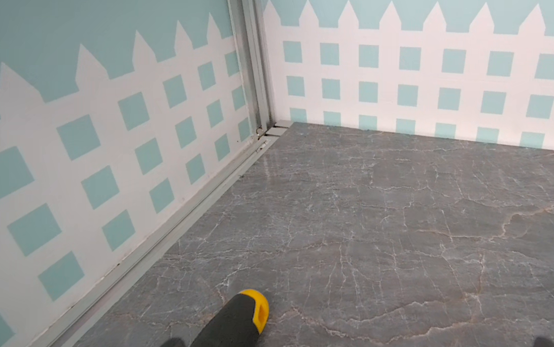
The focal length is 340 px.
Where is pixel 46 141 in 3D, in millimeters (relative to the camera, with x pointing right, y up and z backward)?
(-179, 25, -325)

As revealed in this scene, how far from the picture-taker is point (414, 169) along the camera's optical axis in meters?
0.38

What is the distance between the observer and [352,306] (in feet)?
0.81

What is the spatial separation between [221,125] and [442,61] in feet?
1.07

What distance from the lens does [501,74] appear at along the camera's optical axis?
1.308 feet

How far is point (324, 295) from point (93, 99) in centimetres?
26.6

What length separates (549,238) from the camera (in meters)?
0.26

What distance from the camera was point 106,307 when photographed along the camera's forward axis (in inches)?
11.72

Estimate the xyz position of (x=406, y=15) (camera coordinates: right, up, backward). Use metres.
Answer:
(0.175, 0.200, -0.427)

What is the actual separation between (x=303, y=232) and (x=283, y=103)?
0.990ft

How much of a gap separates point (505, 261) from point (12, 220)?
39.0 cm

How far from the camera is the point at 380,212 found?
1.072 ft

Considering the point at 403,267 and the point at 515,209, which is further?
the point at 515,209

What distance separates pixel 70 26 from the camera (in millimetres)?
327

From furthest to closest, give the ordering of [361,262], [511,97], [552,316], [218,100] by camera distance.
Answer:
1. [218,100]
2. [511,97]
3. [361,262]
4. [552,316]

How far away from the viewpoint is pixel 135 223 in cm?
41.2

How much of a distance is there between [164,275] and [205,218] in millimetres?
70

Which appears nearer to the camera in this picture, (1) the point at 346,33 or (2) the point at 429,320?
(2) the point at 429,320

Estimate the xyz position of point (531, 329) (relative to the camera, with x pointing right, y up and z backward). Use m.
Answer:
(0.172, -0.101, -0.200)

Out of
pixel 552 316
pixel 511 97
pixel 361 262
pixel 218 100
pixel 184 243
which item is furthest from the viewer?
pixel 218 100

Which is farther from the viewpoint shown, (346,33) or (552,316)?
(346,33)

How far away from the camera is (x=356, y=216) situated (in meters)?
0.33

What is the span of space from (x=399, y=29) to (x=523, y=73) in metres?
0.17
